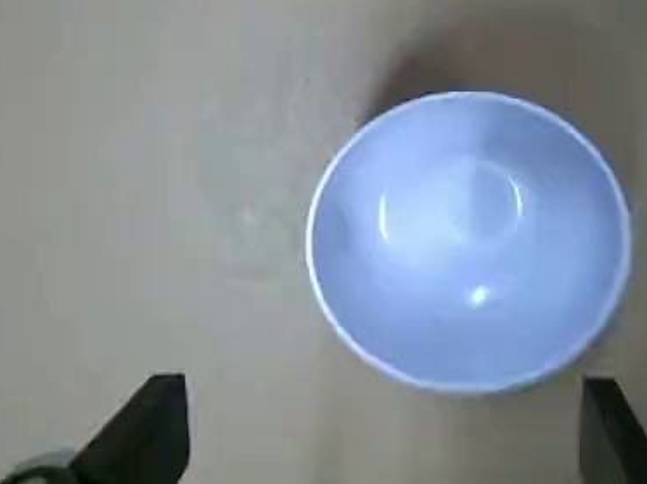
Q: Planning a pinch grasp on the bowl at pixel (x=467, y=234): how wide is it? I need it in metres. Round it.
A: 0.14 metres.
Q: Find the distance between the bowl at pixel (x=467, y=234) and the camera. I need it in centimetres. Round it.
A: 33 centimetres.
